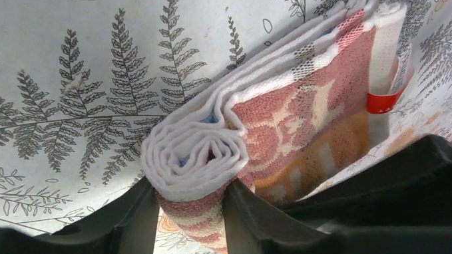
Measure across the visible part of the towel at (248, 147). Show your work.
Physical size ~ 15.2 cm
Edge pixels: (163, 209), (397, 41)
Size in pixels = sqrt((397 - 163)**2 + (209 - 41)**2) = 288 px
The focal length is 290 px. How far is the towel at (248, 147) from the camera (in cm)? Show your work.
Distance from the camera = focal length * physical size / size in pixels = 290 * 15.2 / 288 = 15.3 cm
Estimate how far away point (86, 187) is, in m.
0.14
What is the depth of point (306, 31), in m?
0.14
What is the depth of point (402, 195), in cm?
16.4
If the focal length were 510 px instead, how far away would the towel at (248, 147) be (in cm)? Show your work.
Distance from the camera = focal length * physical size / size in pixels = 510 * 15.2 / 288 = 26.9 cm
